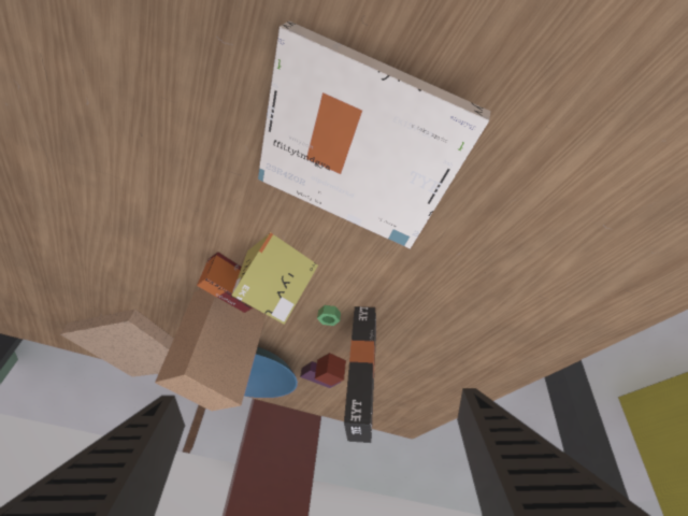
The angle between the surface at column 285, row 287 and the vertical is 35°.
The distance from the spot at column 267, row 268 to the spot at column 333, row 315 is 122 mm.
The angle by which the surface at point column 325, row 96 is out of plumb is 76°.
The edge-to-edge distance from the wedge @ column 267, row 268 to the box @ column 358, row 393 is 83 mm.
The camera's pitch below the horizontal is 42°.
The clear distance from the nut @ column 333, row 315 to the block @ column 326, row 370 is 99 mm.
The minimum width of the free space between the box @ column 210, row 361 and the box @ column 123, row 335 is 115 mm.
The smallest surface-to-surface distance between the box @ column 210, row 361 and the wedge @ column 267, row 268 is 73 mm.
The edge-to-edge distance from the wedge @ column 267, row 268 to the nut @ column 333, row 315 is 57 mm.
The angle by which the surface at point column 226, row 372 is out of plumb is 0°.
